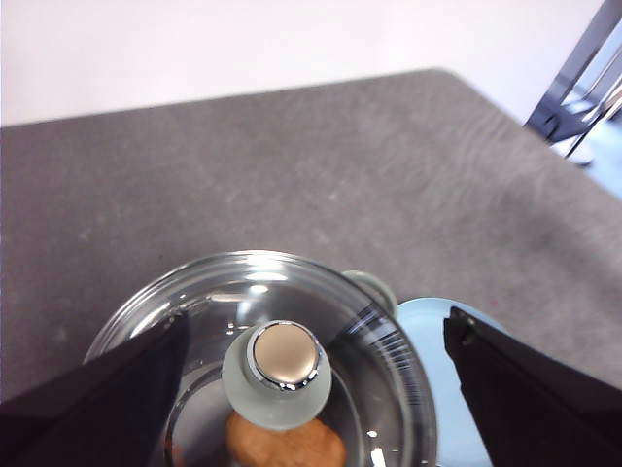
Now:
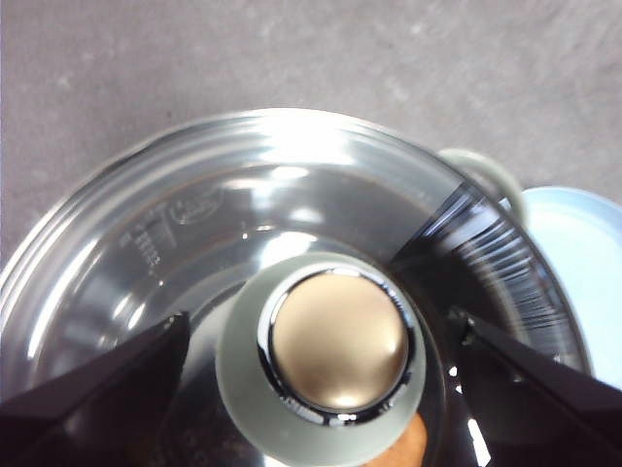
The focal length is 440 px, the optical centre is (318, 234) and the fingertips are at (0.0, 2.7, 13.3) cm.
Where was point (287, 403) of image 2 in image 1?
[262, 382]
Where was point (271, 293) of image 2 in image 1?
[252, 334]
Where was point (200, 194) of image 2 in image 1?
[202, 300]
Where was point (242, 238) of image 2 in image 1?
[228, 334]
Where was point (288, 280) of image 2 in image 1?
[260, 328]
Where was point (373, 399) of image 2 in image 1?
[302, 377]
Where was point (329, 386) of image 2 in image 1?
[282, 372]
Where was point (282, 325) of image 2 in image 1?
[258, 347]
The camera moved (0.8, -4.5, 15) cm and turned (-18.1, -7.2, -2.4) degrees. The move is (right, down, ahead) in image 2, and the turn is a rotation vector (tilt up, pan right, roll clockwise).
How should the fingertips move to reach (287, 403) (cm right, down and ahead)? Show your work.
In image 1: (262, 382)
Lens distortion: small
Corrected for the turn = (262, 382) rotated by (18.1, 7.2, 2.4) degrees = (317, 236)
Shift in y = 236 - 403 = -167 px
Pixels from centre = 236 - 234 = 2 px
Depth = (focal length * move down - pixels from centre * move ahead) / shift = (440 * (-4.5) - 2 * 15) / (-167) = (-1980 - 30) / (-167) = -2010 / (-167) = 12.0 cm
Right of the camera = (x - centre x) * depth / focal length = (287 - 318) * 12.0 / 440 = -0.8 cm
Down from the camera = (y - centre y) * depth / focal length = (403 - 234) * 12.0 / 440 = 4.6 cm
Offset = (right, down, depth) - fingertips = (-0.8, 4.6, 12.0) - (0.0, 2.7, 13.3) = (-0.8, 1.9, -1.3) cm
Between the fingers? maybe
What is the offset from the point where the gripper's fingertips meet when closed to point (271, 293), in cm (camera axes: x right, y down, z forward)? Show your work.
In image 1: (252, 334)
Lens distortion: small
Corrected for the turn = (252, 334) rotated by (18.1, 7.2, 2.4) degrees = (308, 191)
Shift in y = 191 - 293 = -102 px
Pixels from centre = 191 - 234 = -43 px
Depth = (focal length * move down - pixels from centre * move ahead) / shift = (440 * (-4.5) - (-43) * 15) / (-102) = (-1980 - (-645)) / (-102) = -1335 / (-102) = 13.1 cm
Right of the camera = (x - centre x) * depth / focal length = (271 - 318) * 13.1 / 440 = -1.4 cm
Down from the camera = (y - centre y) * depth / focal length = (293 - 234) * 13.1 / 440 = 1.8 cm
Offset = (right, down, depth) - fingertips = (-1.4, 1.8, 13.1) - (0.0, 2.7, 13.3) = (-1.4, -0.9, -0.2) cm
Between the fingers? yes
